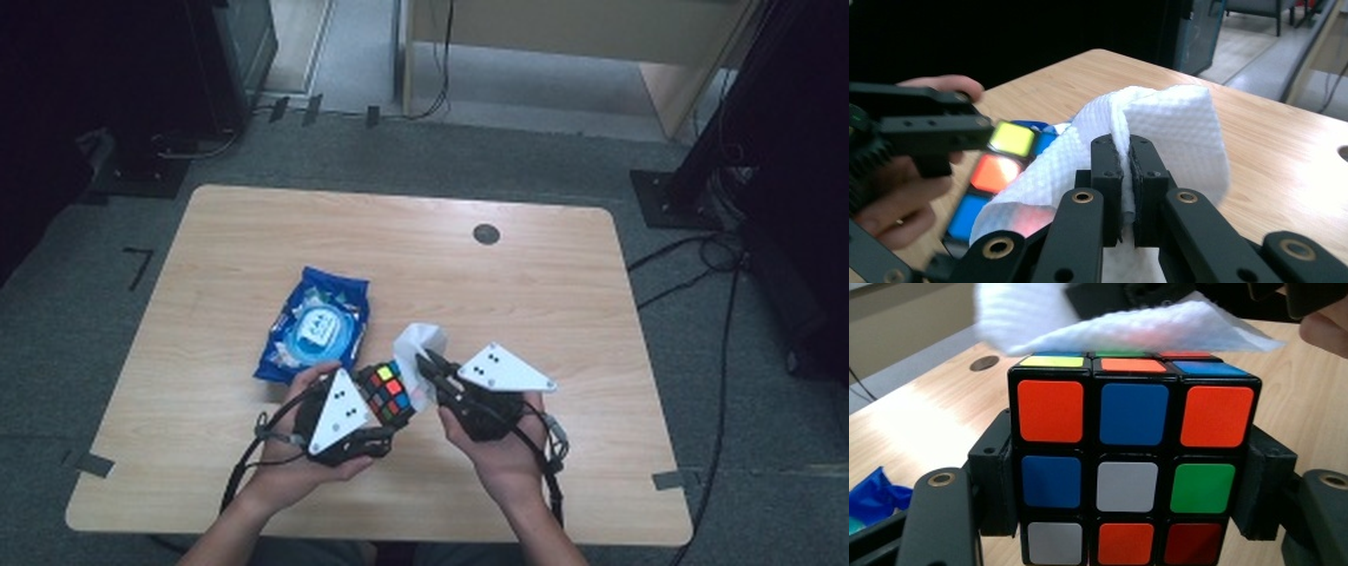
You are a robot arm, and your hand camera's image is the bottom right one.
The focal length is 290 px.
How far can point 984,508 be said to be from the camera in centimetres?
7.3

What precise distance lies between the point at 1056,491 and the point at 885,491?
21.8 cm

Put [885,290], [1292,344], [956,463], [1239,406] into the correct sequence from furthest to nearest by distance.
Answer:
[885,290] > [1292,344] > [956,463] > [1239,406]

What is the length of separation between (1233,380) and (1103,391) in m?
0.032

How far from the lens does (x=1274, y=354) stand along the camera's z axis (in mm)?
348

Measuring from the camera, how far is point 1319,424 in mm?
257

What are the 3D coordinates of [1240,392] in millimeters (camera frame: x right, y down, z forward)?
(35, -8, 72)

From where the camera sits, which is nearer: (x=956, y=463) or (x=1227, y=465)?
(x=1227, y=465)

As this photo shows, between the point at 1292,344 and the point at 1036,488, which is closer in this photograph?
the point at 1036,488

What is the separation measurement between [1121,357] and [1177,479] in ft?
0.130

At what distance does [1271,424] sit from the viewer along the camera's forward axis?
265 mm

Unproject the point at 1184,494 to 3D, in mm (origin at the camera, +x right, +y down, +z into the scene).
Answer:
(23, 19, 80)

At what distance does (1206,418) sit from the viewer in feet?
0.240

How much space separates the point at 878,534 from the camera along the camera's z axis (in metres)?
0.062

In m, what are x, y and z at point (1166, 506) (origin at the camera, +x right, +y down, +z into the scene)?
(0.019, 0.023, 0.082)

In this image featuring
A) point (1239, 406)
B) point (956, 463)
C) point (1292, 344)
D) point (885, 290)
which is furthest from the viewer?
point (885, 290)

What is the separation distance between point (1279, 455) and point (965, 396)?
391mm

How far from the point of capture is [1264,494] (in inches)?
2.92

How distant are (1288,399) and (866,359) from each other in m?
1.615

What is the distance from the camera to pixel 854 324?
119.3 centimetres

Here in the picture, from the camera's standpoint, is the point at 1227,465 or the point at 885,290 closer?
the point at 1227,465

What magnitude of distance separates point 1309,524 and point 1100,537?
0.050m

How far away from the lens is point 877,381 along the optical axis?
70.57 inches
